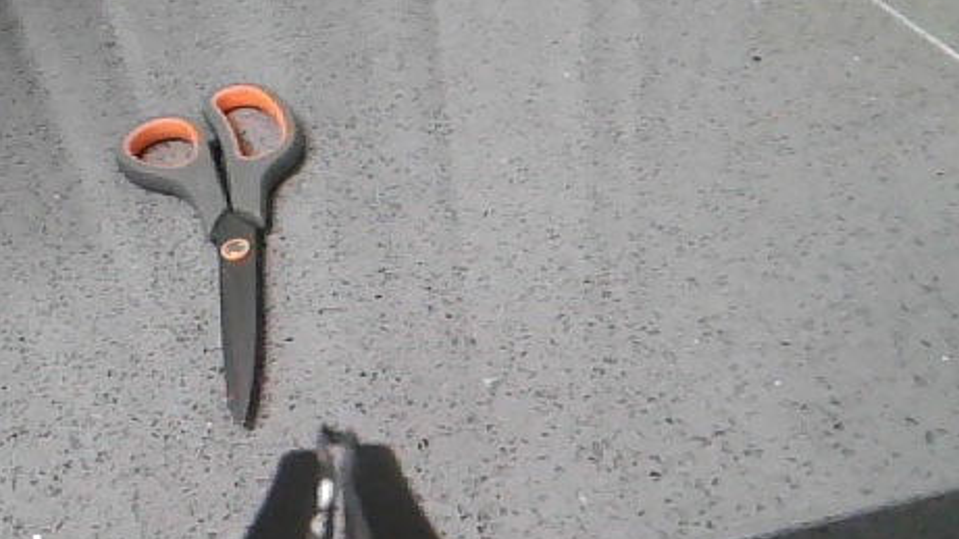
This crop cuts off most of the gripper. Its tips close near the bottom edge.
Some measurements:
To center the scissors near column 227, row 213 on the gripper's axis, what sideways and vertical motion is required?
Left by 3.9 cm; down by 5.6 cm
